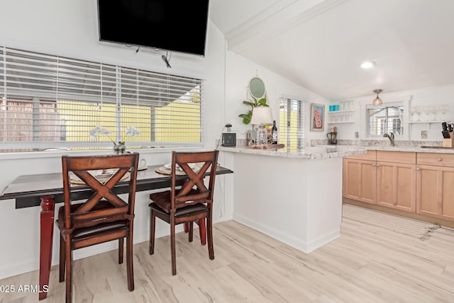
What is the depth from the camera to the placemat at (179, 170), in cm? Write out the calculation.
Edges: (155, 169), (197, 171)
Real size across the view ≈ 37.6 cm
Size in pixels = sqrt((197 - 155)^2 + (171 - 169)^2) = 42 px
Focal length ≈ 250 px
Depth = focal length * real size / size in pixels = 250 * 37.6 / 42 = 223.8 cm
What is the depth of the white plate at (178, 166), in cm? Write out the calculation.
Edges: (164, 166), (196, 166)
Real size across the view ≈ 30.8 cm
Size in pixels = 196 - 164 = 32 px
Depth = focal length * real size / size in pixels = 250 * 30.8 / 32 = 240.6 cm
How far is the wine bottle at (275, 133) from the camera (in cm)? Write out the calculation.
Edges: (274, 120), (274, 144)
Real size across the view ≈ 33.2 cm
Size in pixels = 144 - 120 = 24 px
Depth = focal length * real size / size in pixels = 250 * 33.2 / 24 = 345.8 cm
